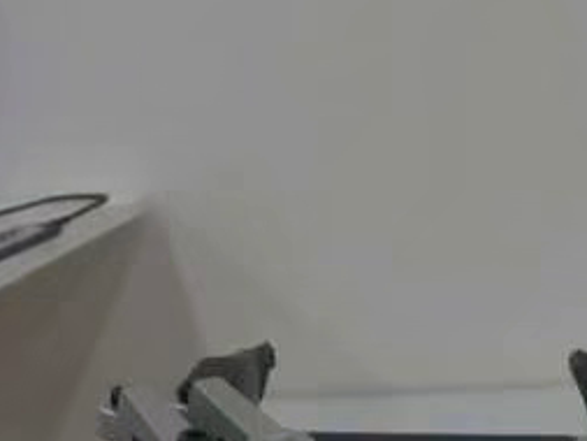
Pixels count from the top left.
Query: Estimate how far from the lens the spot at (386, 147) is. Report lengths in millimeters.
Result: 669 mm
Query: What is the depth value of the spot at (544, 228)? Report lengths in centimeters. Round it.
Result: 65 cm
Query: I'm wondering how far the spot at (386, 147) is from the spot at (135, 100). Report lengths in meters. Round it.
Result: 0.23 m
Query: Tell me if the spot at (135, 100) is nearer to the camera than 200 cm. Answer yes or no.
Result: yes
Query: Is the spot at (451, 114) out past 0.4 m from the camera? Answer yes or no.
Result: yes
